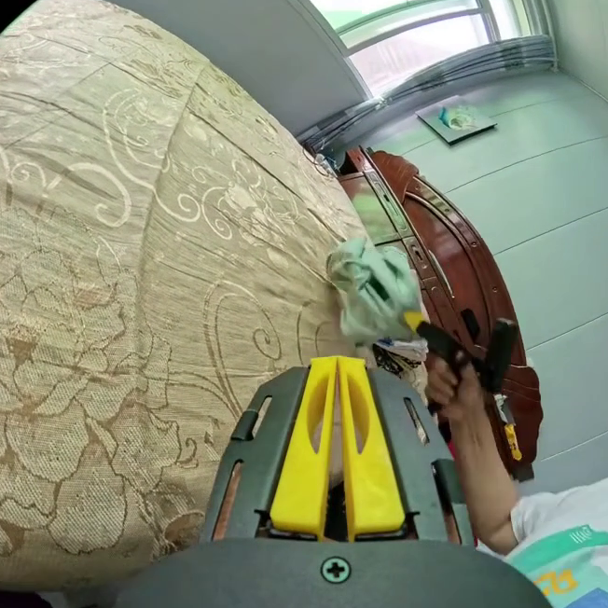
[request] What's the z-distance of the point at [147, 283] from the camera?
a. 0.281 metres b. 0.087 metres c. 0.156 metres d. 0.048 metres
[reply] a. 0.281 metres
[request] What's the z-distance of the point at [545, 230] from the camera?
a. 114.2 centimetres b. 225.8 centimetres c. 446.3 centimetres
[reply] a. 114.2 centimetres
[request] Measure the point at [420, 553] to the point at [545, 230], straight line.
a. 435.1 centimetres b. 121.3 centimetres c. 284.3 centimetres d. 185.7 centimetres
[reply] d. 185.7 centimetres
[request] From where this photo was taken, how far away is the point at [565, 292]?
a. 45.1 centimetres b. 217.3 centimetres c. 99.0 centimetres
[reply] c. 99.0 centimetres
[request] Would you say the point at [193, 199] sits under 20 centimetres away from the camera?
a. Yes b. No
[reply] b. No
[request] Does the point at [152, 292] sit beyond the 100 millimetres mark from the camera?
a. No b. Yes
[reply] b. Yes
